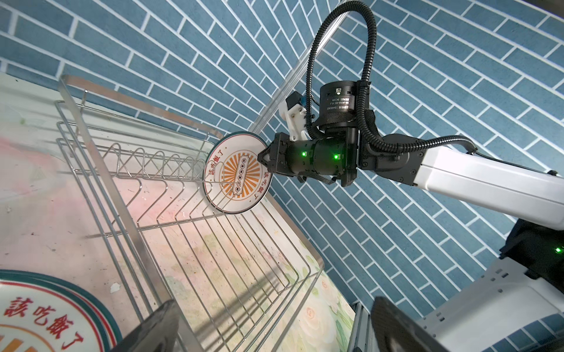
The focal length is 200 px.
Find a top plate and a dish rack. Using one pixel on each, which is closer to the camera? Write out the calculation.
Top plate: at (238, 179), depth ≈ 45.4 cm
Dish rack: at (238, 268), depth ≈ 39.4 cm
Compare the depths: 39.4 < 45.4
Answer: dish rack
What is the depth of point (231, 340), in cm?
28.8
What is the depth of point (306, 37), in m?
0.708
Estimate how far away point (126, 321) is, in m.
0.221
